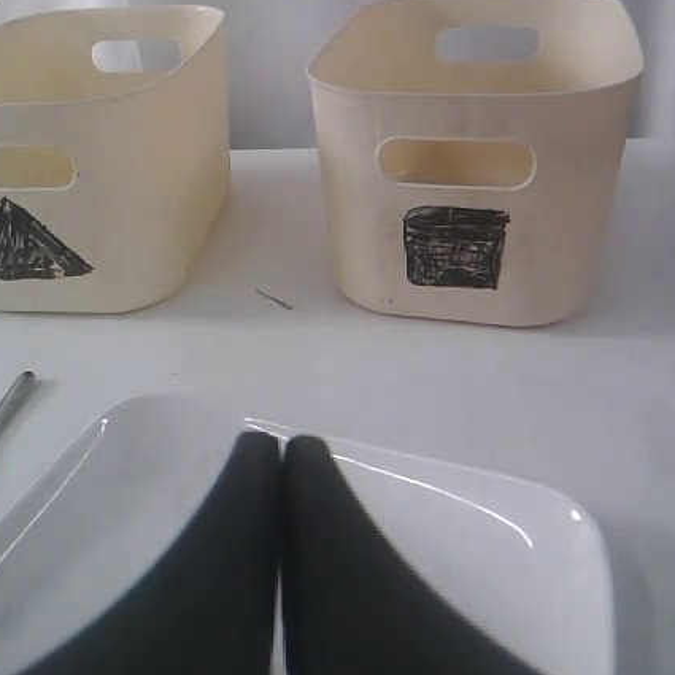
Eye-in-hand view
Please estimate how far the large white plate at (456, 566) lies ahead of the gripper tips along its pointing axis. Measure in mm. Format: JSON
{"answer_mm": 142}
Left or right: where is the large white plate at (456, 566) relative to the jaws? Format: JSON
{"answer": "right"}
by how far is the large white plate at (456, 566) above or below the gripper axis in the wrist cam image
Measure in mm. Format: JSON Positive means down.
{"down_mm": 133}
